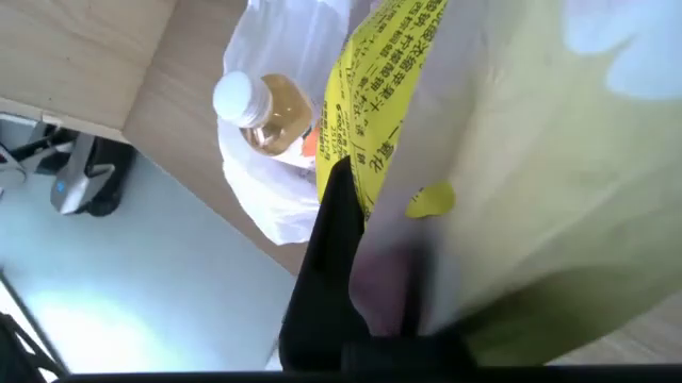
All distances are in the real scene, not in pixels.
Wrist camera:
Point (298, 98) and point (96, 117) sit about 0.458 m from each other.
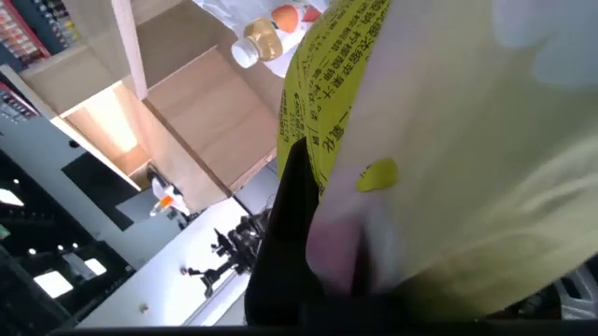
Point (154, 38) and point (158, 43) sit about 0.014 m from each other.
